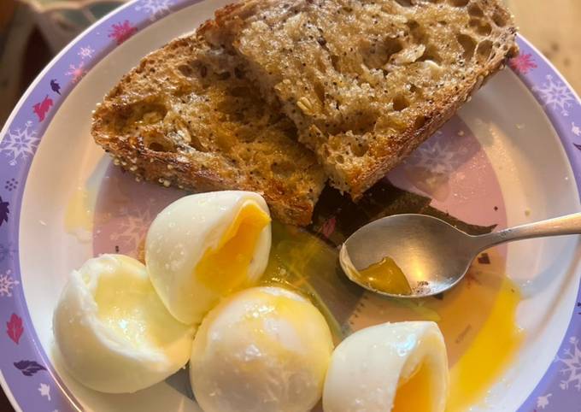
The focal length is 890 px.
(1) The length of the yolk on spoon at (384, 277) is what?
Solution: 0.8 in
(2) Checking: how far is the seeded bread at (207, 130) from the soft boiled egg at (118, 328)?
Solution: 3.2 in
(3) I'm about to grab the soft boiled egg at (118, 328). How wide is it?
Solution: 1.7 in
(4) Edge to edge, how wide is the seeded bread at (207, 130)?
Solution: 1.9 in
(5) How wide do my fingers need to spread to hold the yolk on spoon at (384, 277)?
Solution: 0.5 in
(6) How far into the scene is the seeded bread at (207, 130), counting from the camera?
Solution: 12.4 in
